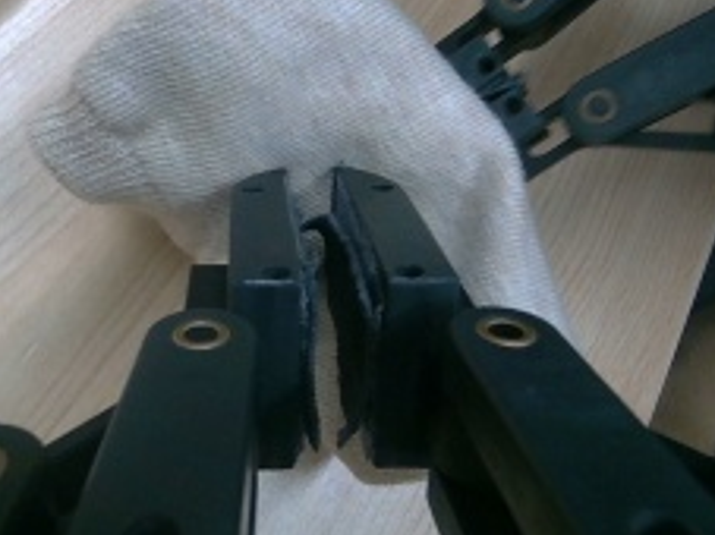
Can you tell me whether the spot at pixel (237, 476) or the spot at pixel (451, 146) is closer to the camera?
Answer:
The spot at pixel (237, 476).
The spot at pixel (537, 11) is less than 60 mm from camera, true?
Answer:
No.
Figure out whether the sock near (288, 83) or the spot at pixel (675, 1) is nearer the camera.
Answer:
The sock near (288, 83).
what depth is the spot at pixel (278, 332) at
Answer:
73 mm.
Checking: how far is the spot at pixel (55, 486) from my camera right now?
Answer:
59 mm.
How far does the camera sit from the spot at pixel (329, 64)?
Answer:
87 mm.
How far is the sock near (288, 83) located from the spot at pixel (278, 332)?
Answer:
34 mm.
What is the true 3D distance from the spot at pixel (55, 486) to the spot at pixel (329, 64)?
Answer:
59 mm.
